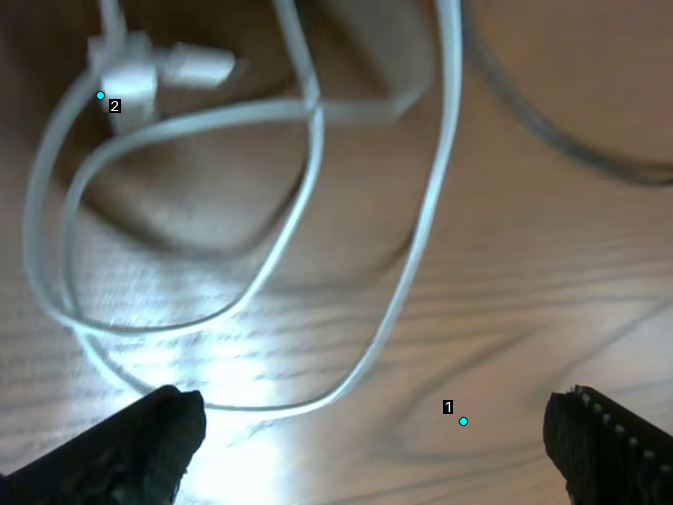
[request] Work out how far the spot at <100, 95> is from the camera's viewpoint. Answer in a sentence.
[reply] From the viewpoint of this photo, the spot at <100, 95> is 13.4cm away.
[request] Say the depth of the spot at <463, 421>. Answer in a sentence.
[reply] The distance from the camera to the spot at <463, 421> is 22.7cm.
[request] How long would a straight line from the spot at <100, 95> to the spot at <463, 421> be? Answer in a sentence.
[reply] A straight line from the spot at <100, 95> to the spot at <463, 421> would be 20.7cm long.
